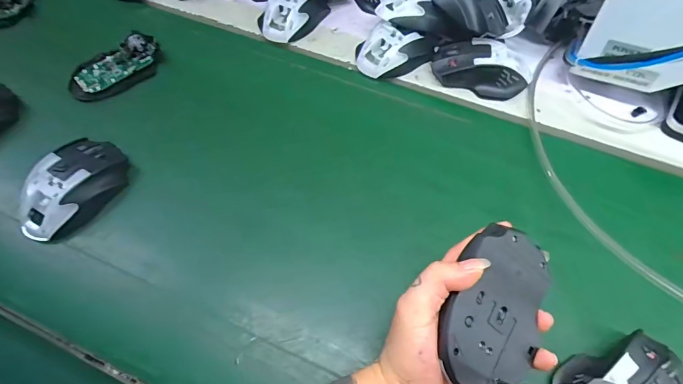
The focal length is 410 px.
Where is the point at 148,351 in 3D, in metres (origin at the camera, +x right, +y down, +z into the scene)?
(-0.170, 0.140, 0.356)

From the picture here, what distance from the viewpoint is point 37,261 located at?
0.400 meters

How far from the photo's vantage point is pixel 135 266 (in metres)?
0.407

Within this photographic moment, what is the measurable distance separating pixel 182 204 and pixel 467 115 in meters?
0.333

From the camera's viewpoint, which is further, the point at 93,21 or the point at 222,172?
the point at 93,21

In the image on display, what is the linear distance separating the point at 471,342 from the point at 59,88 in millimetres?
536

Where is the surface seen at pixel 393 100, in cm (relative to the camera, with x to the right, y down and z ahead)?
(6.1, -10.8, 47.7)

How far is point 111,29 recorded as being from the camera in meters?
0.542

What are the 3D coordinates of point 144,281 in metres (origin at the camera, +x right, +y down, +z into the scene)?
(-0.195, 0.088, 0.401)

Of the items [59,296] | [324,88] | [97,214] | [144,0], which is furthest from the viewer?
[144,0]

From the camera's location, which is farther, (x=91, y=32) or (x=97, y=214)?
(x=91, y=32)

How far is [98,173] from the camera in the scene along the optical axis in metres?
0.425

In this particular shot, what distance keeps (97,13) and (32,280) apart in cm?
36.6

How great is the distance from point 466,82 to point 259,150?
0.839 ft

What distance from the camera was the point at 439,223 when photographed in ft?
1.347

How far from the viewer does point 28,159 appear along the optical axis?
462 millimetres

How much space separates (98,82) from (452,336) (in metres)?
0.496

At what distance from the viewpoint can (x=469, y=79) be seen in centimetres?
47.3

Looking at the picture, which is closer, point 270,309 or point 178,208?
point 270,309

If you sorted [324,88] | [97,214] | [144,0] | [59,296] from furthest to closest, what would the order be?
[144,0] → [324,88] → [97,214] → [59,296]

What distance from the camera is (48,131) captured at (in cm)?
47.0

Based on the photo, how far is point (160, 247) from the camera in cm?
41.5

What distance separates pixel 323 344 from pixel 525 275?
0.178 metres
